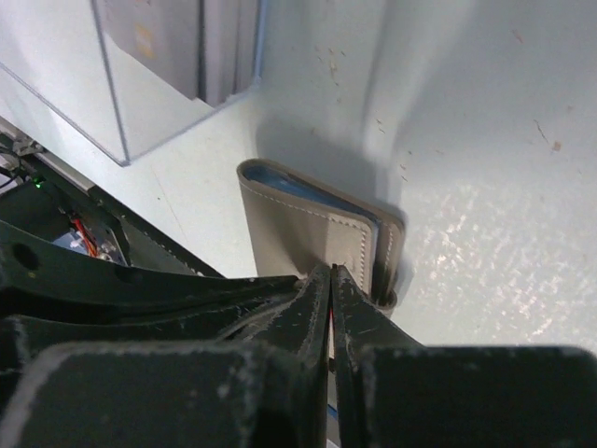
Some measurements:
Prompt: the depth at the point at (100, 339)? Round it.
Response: about 11 centimetres

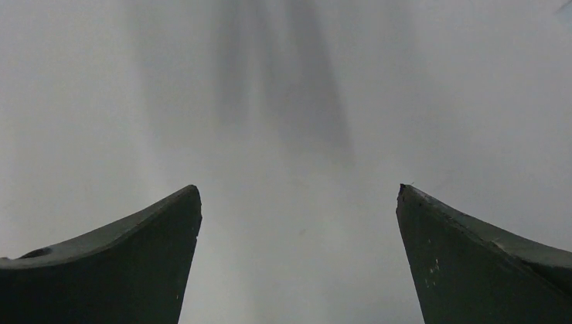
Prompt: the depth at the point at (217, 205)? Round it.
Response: about 25 centimetres

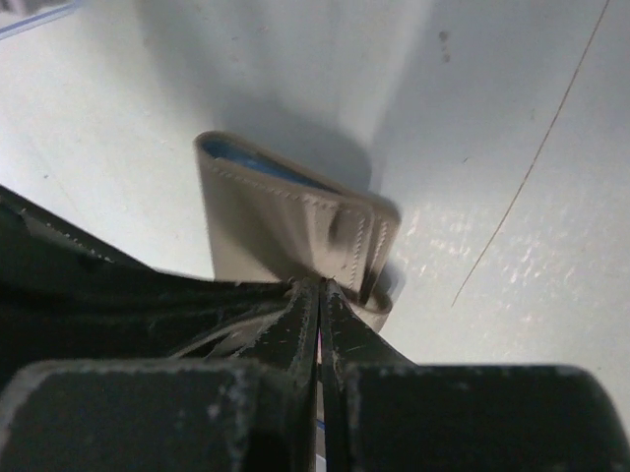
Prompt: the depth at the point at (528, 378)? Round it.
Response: about 3 centimetres

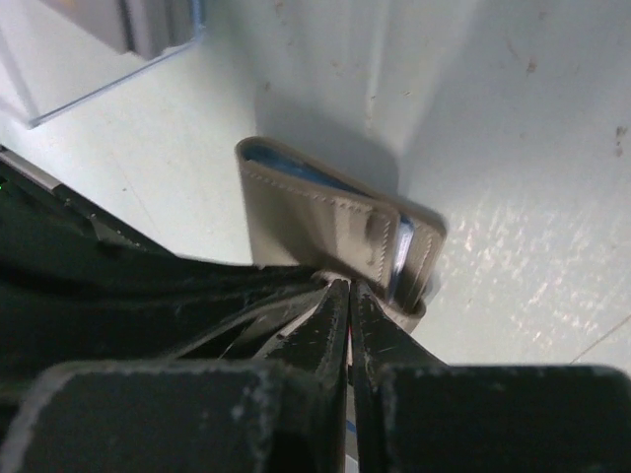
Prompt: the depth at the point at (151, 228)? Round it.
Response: about 30 centimetres

